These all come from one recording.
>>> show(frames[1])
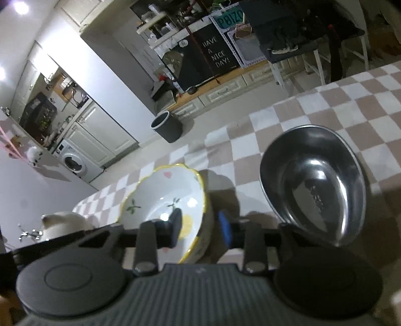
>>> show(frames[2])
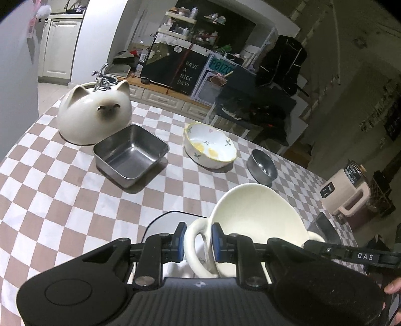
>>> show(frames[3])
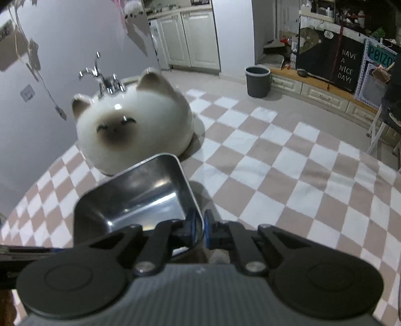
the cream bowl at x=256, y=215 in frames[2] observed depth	0.7 ft
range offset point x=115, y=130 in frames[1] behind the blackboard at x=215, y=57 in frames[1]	1.8 ft
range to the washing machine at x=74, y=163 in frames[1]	7.7 ft
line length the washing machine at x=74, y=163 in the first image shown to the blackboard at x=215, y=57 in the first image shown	7.9 ft
